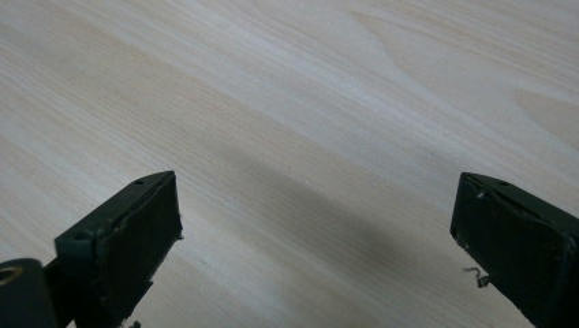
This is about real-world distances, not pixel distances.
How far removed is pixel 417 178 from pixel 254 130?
0.082m

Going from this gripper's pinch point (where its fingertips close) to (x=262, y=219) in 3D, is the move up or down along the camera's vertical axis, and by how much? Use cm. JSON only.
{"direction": "down", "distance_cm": 2.0}

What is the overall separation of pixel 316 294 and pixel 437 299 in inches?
2.07

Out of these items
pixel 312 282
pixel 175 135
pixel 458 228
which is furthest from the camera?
pixel 175 135

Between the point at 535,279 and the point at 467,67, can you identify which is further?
the point at 467,67

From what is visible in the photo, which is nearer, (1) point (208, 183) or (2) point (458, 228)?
(2) point (458, 228)

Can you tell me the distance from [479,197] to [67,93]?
8.05 inches

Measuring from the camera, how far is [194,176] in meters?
0.150

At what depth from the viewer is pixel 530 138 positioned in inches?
5.33

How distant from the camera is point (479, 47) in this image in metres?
0.145

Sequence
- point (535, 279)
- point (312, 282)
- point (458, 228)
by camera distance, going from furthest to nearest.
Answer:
point (312, 282)
point (458, 228)
point (535, 279)

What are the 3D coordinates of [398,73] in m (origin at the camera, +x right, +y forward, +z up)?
(0.054, 0.148, 0.045)

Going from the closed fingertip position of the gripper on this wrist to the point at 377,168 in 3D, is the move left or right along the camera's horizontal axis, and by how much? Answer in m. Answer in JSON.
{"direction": "right", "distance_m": 0.033}

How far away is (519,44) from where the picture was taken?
14.3cm

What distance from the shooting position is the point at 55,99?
169mm

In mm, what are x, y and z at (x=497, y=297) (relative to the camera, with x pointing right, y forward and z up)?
(89, 125, -57)

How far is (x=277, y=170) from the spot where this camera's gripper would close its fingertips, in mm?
37

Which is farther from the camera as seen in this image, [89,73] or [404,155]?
[89,73]

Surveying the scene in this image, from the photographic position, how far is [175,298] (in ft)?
0.461

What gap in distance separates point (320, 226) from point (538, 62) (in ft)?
0.428

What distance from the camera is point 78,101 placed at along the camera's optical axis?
16.6 centimetres

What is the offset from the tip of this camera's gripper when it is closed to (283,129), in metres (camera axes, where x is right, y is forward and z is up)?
(-0.012, 0.037, 0.024)

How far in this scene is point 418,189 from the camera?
13.7 centimetres

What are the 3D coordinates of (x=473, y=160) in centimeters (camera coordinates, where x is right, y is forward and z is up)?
(8.5, 13.6, 0.1)

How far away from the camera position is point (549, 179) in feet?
0.431

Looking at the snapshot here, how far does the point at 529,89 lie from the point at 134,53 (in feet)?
0.673
